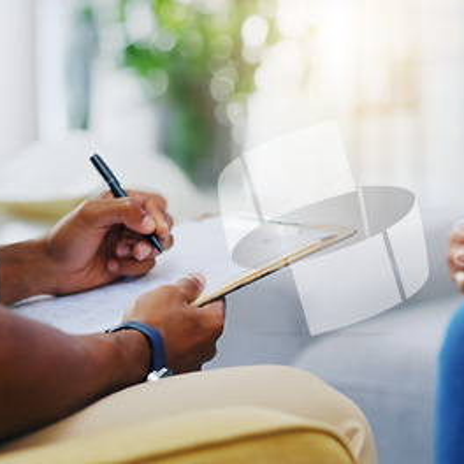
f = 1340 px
Tell me the distance from the viewpoint to the clipboard near (278,259). (Unit: m) Digits only.
1.43

What is the maximum extent of the black pen near (118,190)? (Unit: m) Digits only.
0.13

